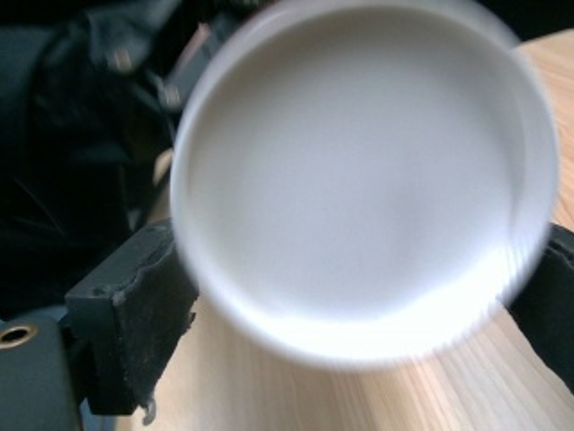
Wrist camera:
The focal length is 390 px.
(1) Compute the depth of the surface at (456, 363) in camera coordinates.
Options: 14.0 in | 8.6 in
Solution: 8.6 in
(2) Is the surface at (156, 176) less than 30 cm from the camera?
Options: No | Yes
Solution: No
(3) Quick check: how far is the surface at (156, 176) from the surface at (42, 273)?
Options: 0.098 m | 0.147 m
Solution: 0.147 m
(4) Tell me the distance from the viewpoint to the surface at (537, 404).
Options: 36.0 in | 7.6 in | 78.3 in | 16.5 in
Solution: 7.6 in
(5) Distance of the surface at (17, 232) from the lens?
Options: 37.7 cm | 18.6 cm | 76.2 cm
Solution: 37.7 cm
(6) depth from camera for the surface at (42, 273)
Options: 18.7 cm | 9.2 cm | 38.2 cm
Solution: 38.2 cm
